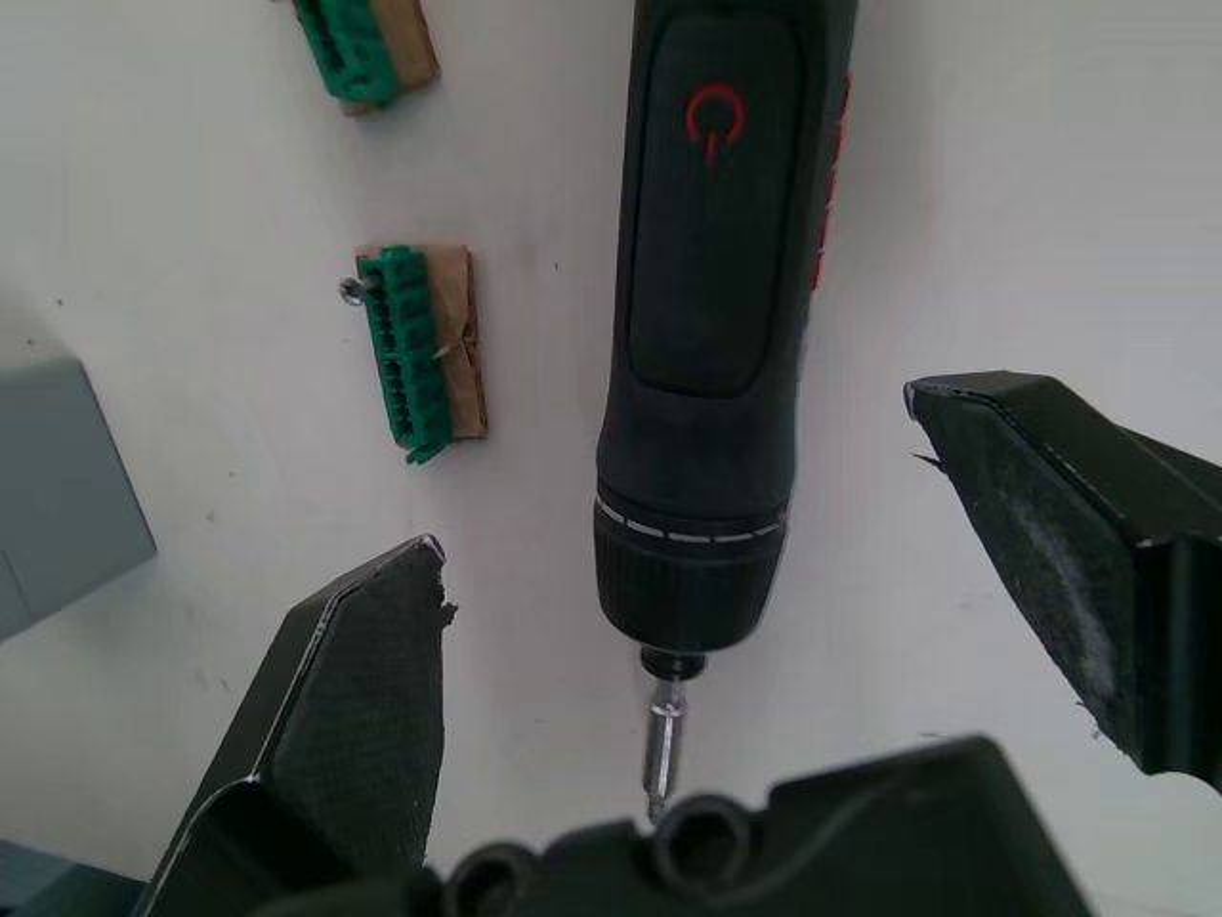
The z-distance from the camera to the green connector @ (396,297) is 15.5 centimeters.
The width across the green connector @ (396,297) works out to 1.3 centimeters.
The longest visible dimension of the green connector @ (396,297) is 4.8 centimeters.
